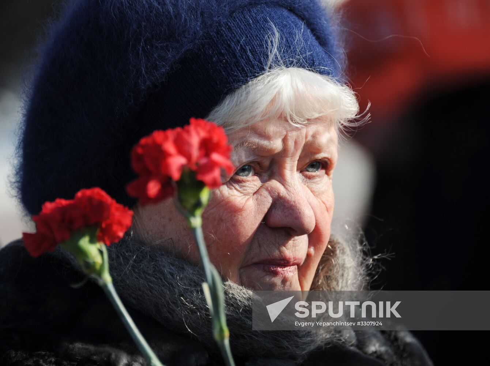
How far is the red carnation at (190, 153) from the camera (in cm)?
208.2
